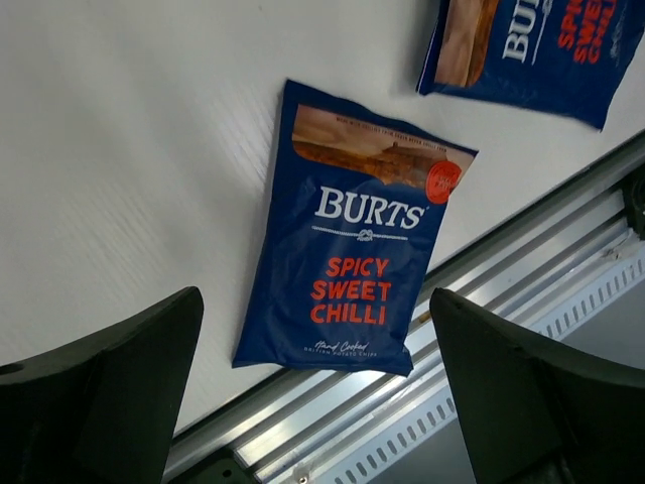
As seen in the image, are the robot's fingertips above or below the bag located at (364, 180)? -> Below.
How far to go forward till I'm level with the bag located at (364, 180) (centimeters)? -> 10.7 centimeters.
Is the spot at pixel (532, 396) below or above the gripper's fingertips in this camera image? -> Below.
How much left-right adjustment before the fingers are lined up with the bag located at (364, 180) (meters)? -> 0.026 meters to the right.
